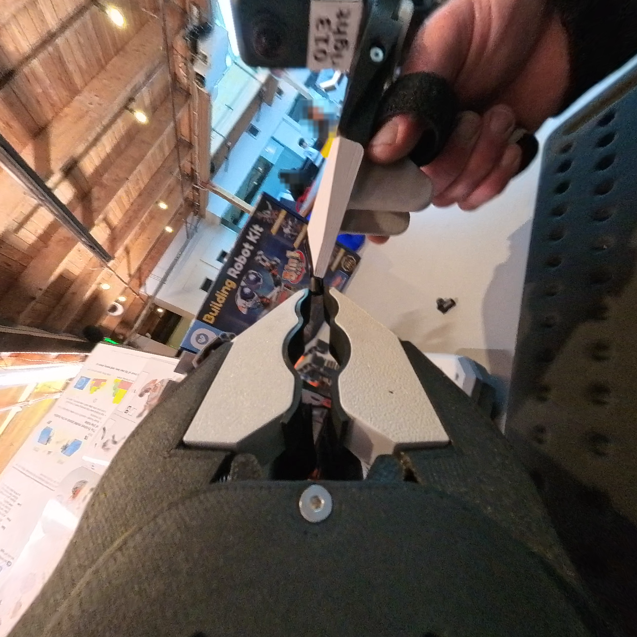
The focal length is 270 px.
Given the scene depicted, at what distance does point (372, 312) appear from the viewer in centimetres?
39.3

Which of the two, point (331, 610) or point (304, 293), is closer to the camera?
point (331, 610)

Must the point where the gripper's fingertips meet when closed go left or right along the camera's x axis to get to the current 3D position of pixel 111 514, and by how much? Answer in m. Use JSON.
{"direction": "left", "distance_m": 0.040}

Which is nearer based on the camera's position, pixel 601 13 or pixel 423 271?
pixel 601 13

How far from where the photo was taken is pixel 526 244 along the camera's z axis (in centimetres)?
21.9

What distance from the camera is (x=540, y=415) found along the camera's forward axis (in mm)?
139

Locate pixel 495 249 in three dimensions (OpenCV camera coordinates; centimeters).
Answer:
(16.3, -6.3, 24.5)

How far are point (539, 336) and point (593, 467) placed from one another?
7.1 centimetres

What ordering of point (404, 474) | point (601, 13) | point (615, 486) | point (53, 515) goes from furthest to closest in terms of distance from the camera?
point (53, 515) > point (601, 13) > point (615, 486) > point (404, 474)

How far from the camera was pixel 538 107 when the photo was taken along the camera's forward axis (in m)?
0.15

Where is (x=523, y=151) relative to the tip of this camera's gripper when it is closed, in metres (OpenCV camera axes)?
(0.123, -0.085, 0.009)

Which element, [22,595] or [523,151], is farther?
[22,595]

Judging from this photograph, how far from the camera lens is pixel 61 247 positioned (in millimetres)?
3745

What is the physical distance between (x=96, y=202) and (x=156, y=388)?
4996mm

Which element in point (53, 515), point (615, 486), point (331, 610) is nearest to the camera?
point (331, 610)

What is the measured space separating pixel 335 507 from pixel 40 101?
14.429 feet

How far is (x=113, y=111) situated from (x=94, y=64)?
44.5cm

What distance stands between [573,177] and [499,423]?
0.580 ft

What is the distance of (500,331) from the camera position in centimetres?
20.3

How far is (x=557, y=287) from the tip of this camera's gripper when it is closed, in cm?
14.4

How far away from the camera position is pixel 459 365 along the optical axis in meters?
0.18

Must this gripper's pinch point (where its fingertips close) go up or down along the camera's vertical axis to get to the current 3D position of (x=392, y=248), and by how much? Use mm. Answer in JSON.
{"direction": "up", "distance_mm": 99}

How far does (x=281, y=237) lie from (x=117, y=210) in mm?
5968

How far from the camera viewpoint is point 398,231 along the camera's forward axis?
169 mm

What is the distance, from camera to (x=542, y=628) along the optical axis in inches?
1.44

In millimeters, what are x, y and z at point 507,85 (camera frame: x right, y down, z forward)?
(105, -130, 149)

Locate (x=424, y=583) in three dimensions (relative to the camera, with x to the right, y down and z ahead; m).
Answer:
(0.016, 0.040, 0.040)
